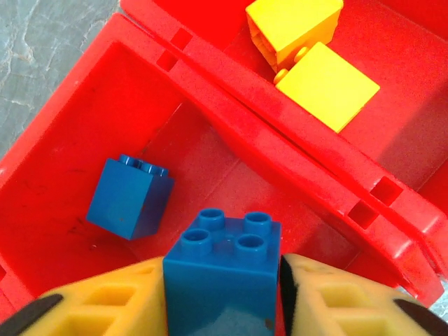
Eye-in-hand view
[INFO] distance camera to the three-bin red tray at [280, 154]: 9.2 cm
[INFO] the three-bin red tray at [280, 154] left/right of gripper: right
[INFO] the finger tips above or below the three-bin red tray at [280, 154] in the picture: below
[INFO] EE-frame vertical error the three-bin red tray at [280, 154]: up by 3.6 cm
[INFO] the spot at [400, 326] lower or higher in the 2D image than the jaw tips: lower
